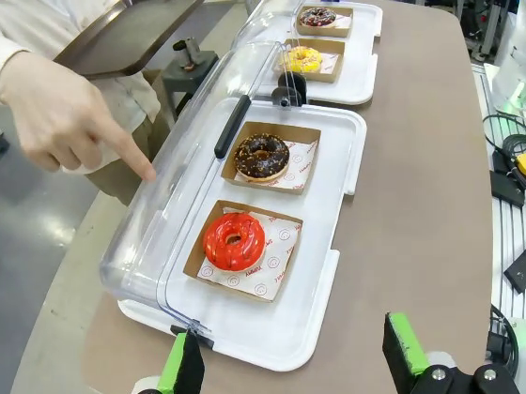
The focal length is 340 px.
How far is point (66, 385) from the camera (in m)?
1.320
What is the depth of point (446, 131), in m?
0.564
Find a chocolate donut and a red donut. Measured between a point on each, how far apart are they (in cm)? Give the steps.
Chocolate donut: pixel (262, 157), depth ≈ 55.6 cm
Red donut: pixel (234, 239), depth ≈ 50.7 cm
Difference across the image ≈ 14.2 cm
Depth difference = 55.6 − 50.7 = 4.9 cm
Straight-line distance = √(difference across the image² + depth difference²) = √(14.2² + 4.9²) = 15.0 cm
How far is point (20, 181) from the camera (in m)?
1.987
